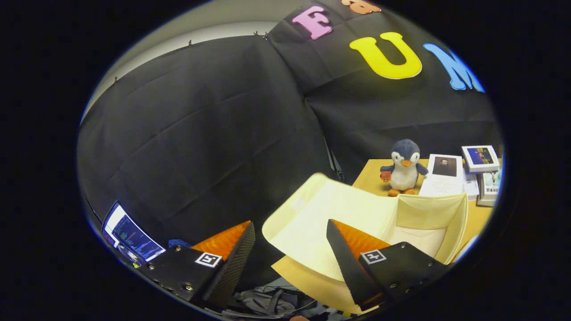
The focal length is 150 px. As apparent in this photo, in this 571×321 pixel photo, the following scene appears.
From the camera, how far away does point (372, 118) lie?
711 mm

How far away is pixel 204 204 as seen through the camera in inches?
23.25

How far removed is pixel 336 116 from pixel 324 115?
9.5cm

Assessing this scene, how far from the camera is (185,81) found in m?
0.457

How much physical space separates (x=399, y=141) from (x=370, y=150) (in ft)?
1.609

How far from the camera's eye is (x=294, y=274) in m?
0.365

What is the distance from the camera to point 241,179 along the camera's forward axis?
2.314 feet

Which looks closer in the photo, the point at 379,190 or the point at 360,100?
the point at 379,190

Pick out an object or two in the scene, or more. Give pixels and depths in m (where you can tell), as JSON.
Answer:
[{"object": "plush penguin", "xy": [404, 167], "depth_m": 0.385}, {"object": "printed sheet", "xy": [444, 175]}, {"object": "lit screen", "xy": [130, 234]}, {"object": "wooden table", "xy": [370, 178], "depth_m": 0.657}, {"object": "cream storage box", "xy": [428, 212]}]

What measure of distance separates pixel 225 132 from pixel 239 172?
0.240 metres

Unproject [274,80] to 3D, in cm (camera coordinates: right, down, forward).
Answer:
(-9.7, -60.1, 75.3)

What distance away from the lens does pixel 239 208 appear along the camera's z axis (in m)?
0.698

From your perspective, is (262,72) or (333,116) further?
(333,116)

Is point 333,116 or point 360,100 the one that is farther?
point 333,116

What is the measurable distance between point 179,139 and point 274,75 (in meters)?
0.695

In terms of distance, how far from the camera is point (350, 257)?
71mm

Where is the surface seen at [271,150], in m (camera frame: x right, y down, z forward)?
(-0.102, -0.102, 0.797)

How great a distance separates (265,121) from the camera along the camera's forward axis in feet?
2.487
